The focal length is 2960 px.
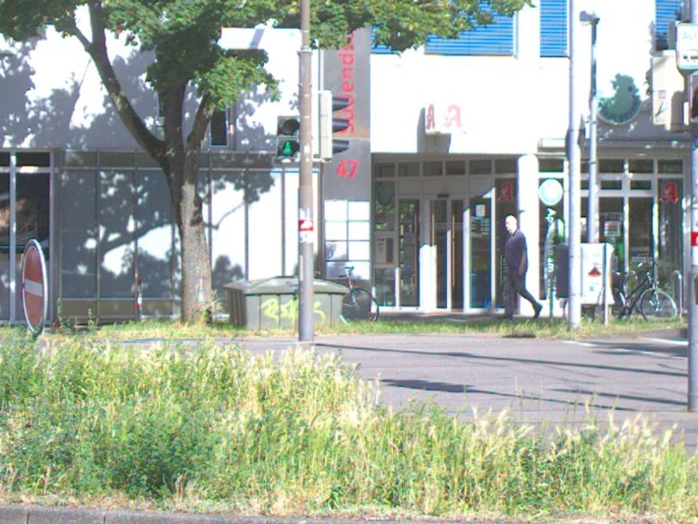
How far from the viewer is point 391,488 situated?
13.9 metres

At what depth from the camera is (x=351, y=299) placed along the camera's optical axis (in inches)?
1767

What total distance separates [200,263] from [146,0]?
30.2 feet

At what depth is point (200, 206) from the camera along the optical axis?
45.7 m

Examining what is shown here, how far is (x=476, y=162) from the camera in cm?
5514

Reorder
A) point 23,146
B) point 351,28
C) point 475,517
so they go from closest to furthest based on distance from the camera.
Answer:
point 475,517, point 351,28, point 23,146

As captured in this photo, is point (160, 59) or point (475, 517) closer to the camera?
point (475, 517)

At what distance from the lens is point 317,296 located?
4485 centimetres

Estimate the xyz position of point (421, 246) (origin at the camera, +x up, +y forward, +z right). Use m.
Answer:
(0.29, 56.00, 1.37)

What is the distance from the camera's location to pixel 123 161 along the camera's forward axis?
50474mm

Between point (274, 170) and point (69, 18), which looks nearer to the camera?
point (69, 18)

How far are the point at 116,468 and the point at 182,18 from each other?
29.3 m

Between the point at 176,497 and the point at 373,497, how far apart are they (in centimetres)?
93

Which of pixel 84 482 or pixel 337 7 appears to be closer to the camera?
pixel 84 482

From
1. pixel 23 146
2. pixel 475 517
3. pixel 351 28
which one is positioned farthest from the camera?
pixel 23 146

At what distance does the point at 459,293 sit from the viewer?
55603mm

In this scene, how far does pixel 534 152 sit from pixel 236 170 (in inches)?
231

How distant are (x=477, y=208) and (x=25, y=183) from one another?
8.89 meters

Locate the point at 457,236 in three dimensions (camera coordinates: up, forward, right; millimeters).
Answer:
(477, 55487, 2041)

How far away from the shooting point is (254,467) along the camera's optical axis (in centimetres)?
1405

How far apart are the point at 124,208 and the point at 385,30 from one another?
223 inches

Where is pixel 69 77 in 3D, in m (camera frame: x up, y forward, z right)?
(3.12, 50.18, -4.75)

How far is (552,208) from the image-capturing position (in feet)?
175
